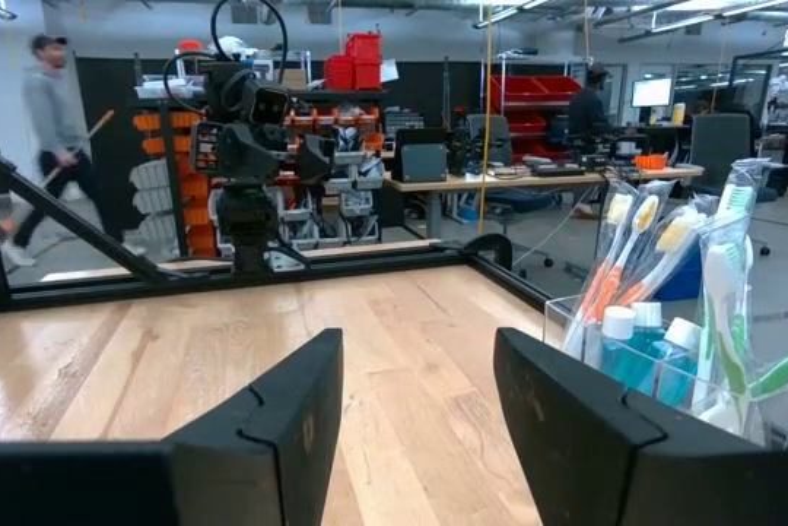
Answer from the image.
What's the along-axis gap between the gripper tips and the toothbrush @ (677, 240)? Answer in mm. 247 millimetres
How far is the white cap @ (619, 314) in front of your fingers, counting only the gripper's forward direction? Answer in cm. 23.7 centimetres
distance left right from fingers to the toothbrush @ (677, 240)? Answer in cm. right by 22.3 centimetres
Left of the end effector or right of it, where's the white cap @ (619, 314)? right
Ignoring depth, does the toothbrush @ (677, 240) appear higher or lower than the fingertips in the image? higher
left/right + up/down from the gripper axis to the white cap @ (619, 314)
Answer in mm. right by 183 millimetres and down by 110 millimetres
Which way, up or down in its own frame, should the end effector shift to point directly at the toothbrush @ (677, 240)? down
